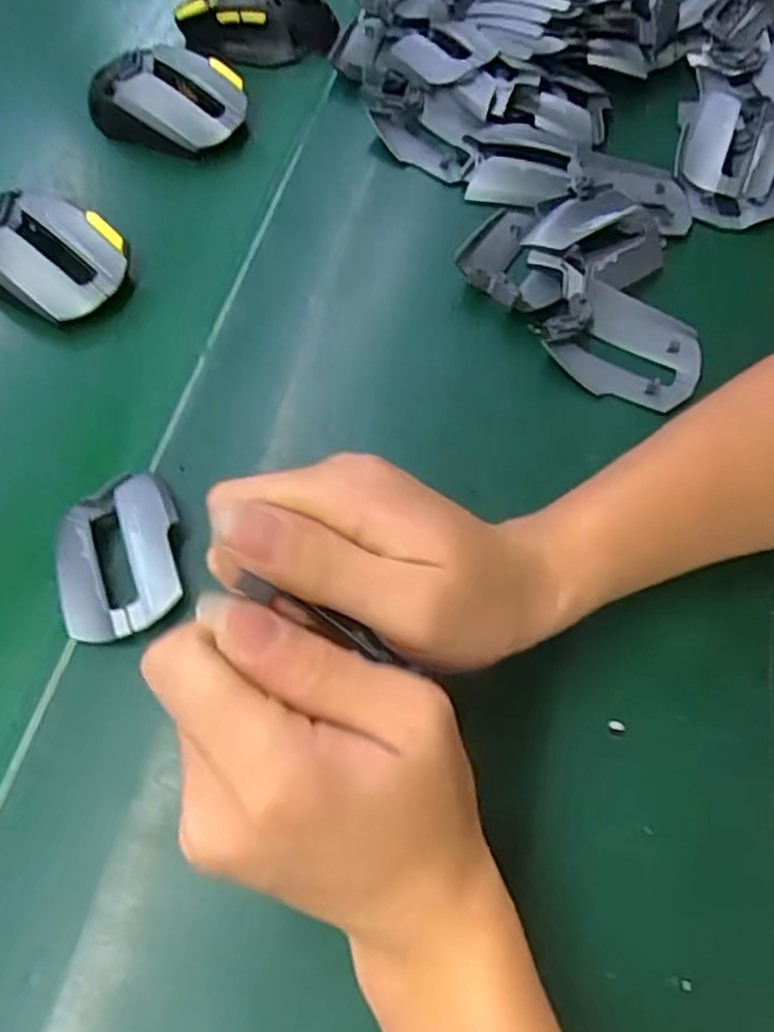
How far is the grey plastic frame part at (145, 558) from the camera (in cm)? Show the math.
Edges: (120, 478), (119, 640)
Actual size ≈ 7.2 cm
Size in the image = sqrt((120 - 119)^2 + (640 - 478)^2) = 162 px
Focal length ≈ 740 px
Distance = focal length * actual size / size in the image = 740 * 7.2 / 162 = 32.9 cm
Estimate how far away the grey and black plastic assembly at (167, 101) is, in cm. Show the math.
Edges: (92, 79), (247, 116)
Actual size ≈ 10.5 cm
Size in the image = sqrt((247 - 92)^2 + (116 - 79)^2) = 159 px
Distance = focal length * actual size / size in the image = 740 * 10.5 / 159 = 48.9 cm
